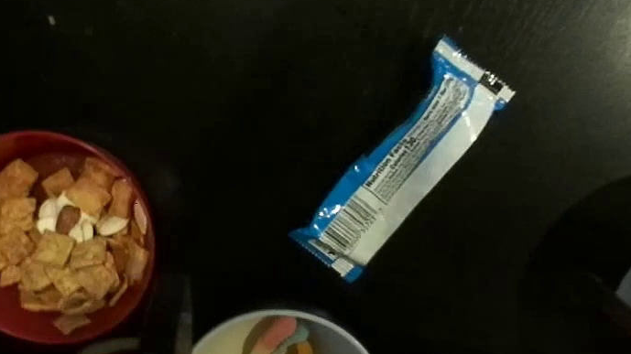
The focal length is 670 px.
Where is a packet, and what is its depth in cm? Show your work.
Location: (392, 177)
Edge pixels: (321, 260), (478, 65)
Span in the image = √((478 - 321)² + (260 - 65)²) = 250 px
Physical span ≈ 13.6 cm
Distance from the camera = focal length · physical span / span in the image = 670 · 13.6 / 250 = 36.4 cm
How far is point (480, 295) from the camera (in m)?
0.405
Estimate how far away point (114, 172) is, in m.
0.371
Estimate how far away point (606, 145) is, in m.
0.375
